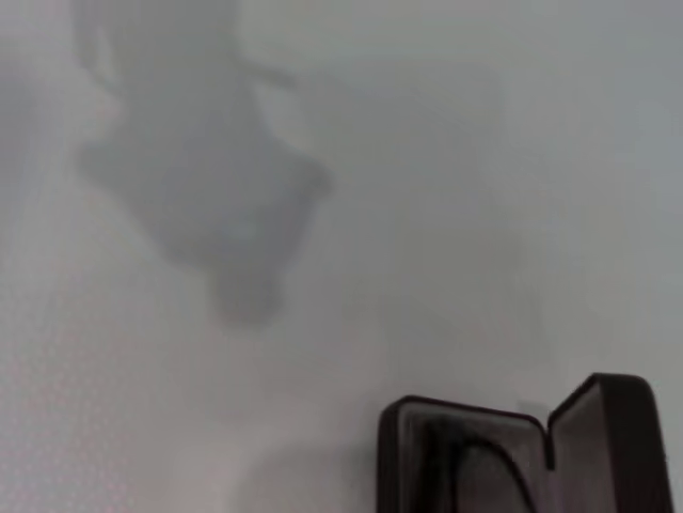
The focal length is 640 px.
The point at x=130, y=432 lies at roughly nineteen centimetres from the camera.
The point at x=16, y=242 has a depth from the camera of twenty centimetres.
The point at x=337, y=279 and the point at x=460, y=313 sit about five centimetres from each other.
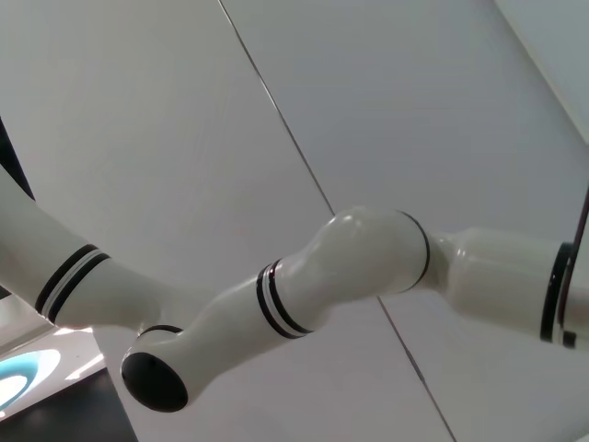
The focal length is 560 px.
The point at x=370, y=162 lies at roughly eighty-six centimetres from the camera.
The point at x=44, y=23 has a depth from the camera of ninety centimetres.
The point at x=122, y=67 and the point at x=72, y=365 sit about two hundred seventy-nine centimetres from each other.
